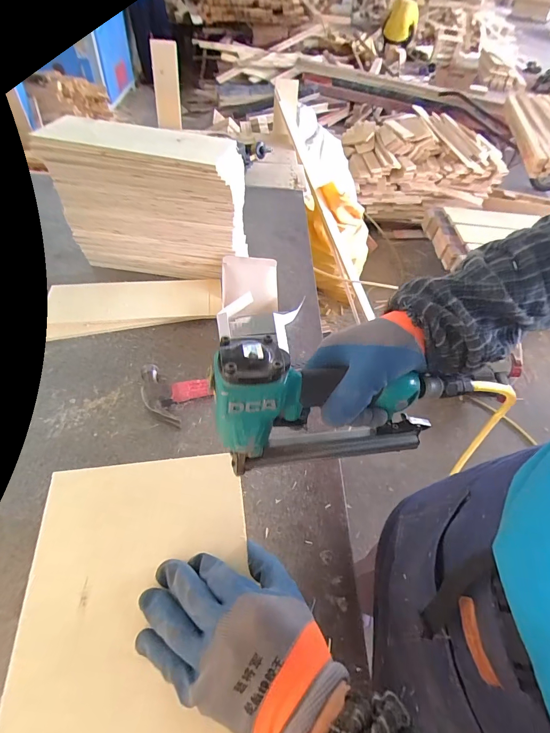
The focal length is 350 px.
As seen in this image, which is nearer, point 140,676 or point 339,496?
point 140,676

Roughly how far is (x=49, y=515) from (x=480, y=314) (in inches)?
18.36

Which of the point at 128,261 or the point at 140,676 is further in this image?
the point at 128,261

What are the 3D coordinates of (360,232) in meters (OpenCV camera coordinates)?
(0.408, -0.639, 1.674)

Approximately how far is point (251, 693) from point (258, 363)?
0.792ft

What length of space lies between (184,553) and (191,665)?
9.5cm

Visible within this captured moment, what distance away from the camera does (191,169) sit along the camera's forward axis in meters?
0.61

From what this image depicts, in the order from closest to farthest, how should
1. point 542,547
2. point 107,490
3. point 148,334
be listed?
point 542,547, point 107,490, point 148,334

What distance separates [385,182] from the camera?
7.209 feet

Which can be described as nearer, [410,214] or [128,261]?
[128,261]

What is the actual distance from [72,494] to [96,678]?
159 millimetres

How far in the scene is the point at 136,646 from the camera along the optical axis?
11.79 inches

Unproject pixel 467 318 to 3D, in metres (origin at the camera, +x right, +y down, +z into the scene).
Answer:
(0.173, -0.043, 0.316)

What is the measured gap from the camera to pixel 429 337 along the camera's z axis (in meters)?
0.31

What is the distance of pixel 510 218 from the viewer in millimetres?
2301

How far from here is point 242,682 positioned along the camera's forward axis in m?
0.26

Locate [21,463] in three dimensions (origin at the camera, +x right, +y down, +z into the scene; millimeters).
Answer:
(-375, 143, 519)

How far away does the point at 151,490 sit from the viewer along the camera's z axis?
380 mm

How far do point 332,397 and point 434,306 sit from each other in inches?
4.65

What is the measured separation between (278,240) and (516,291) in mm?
677

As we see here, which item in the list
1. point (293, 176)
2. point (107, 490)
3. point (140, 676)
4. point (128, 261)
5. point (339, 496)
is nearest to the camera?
point (140, 676)

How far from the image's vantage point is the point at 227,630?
26.7 centimetres

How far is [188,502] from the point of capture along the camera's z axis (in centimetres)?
37.9
